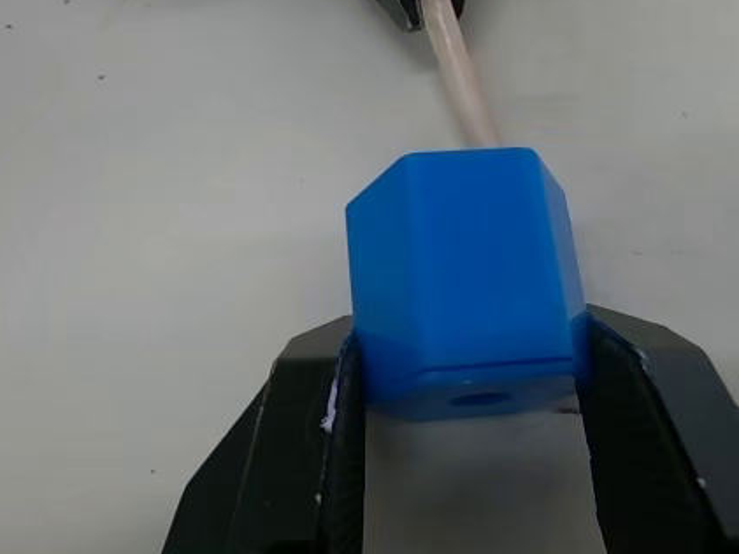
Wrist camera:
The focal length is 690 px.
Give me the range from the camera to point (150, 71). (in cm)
12.7 cm
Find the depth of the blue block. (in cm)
7.9 cm
